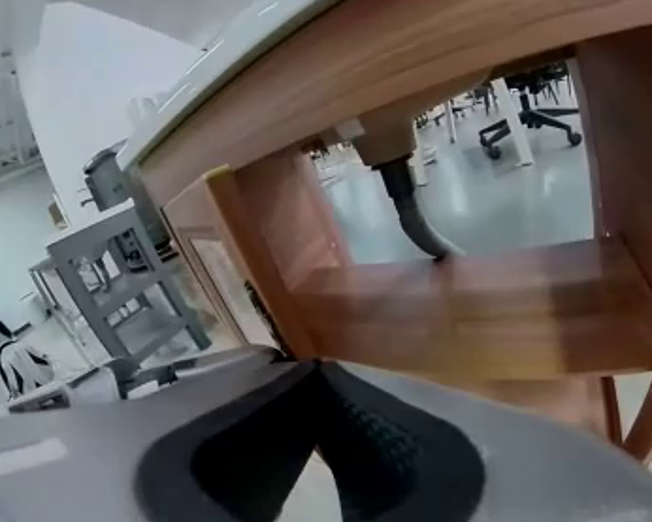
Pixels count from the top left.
estimated depth of the surface at 138,100 = 266.8 cm
further back: the surface at 451,25 or the surface at 375,291 = the surface at 375,291
closer: the surface at 319,300 or the surface at 172,157 = the surface at 172,157
the surface at 196,272 distance from lens = 37.3 cm
the surface at 554,36 depth from viewpoint = 8.6 cm
distance between the surface at 554,36 and the surface at 375,291 = 39.1 cm
